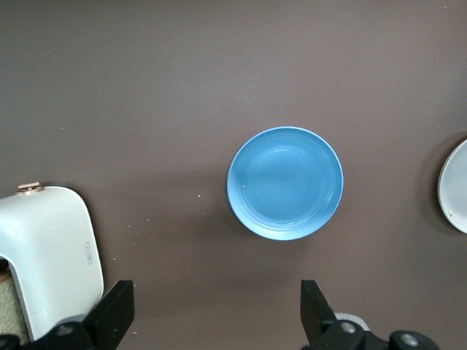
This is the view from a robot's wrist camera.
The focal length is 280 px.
Input: Which way should the end effector shift to line up with the blue plate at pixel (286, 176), left or right?
Output: right
Input: how far ahead of the gripper tips is the blue plate along its axis
Answer in centimetres. A rough figure will do. Leave out the unit.
Output: 34
Input: For the blue plate, give the up-or-down offset from the gripper's boresight in the wrist image. Answer in centimetres. A rough figure will do. Leave out the unit. Count up as positive.
Output: 4
